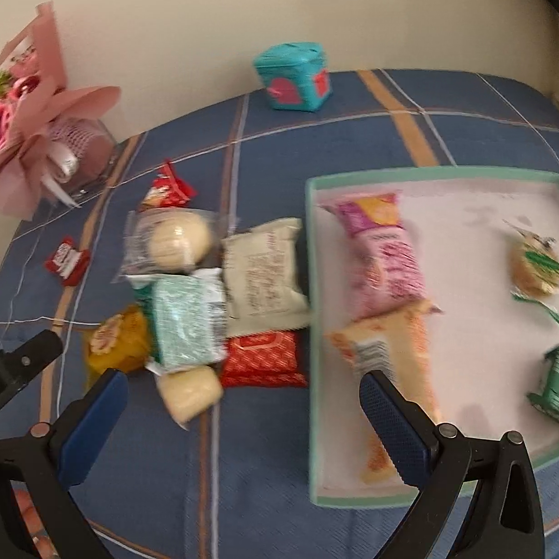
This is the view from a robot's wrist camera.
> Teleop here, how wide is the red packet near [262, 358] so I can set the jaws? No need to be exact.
5 cm
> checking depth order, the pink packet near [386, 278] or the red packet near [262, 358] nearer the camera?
the pink packet
